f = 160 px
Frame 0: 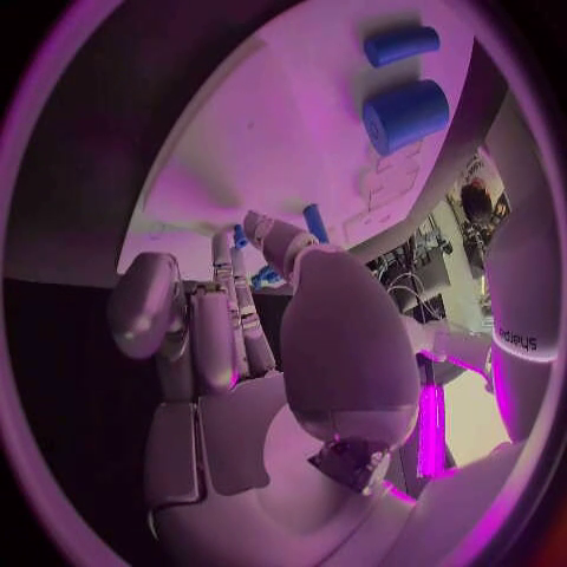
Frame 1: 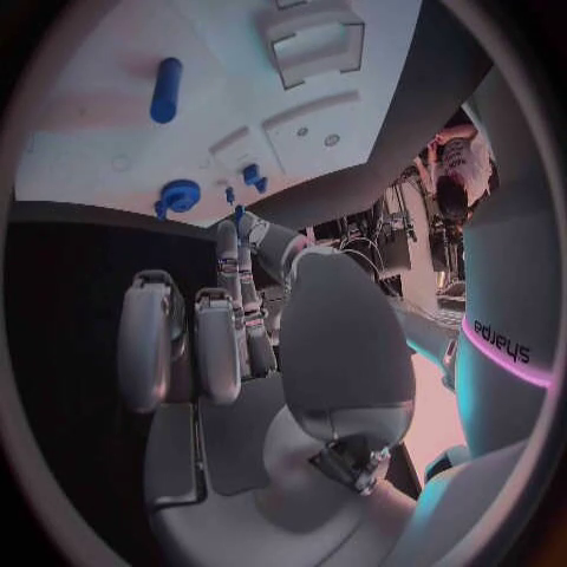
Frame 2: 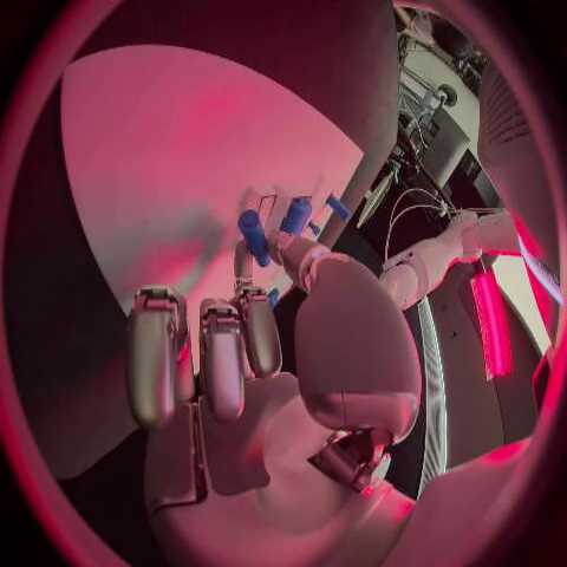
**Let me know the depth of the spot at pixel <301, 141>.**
4.8 inches.

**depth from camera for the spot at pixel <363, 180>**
15.5 inches.

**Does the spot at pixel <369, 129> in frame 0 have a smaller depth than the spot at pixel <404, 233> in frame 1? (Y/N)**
Y.

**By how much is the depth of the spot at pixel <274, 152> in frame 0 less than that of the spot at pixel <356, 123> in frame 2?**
3.0 inches.

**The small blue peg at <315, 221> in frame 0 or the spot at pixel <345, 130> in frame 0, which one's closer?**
The spot at pixel <345, 130> in frame 0.

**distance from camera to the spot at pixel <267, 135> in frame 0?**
3.0 inches.

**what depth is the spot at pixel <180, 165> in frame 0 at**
2.8 inches.

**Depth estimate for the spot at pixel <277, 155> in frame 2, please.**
4.4 inches.

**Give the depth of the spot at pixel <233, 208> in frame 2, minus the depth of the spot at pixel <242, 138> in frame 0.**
1.7 inches.

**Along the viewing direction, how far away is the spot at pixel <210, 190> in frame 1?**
9.1 inches.

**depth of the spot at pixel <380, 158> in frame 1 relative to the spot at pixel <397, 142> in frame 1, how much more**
2.1 inches.

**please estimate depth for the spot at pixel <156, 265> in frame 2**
3.5 inches.

